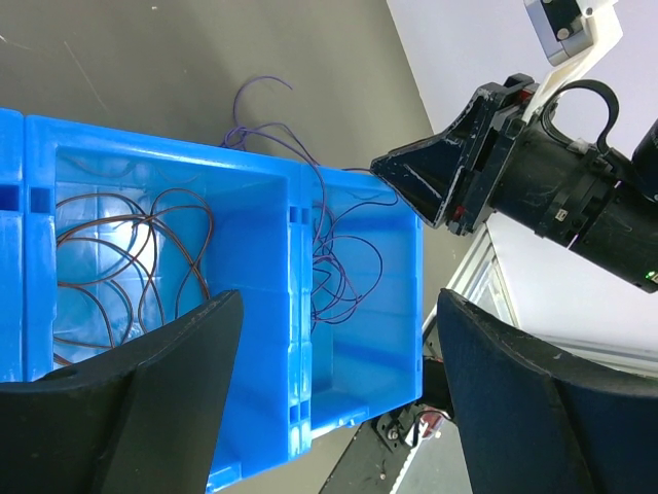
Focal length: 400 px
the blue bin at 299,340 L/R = left
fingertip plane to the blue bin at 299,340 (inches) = 1.8
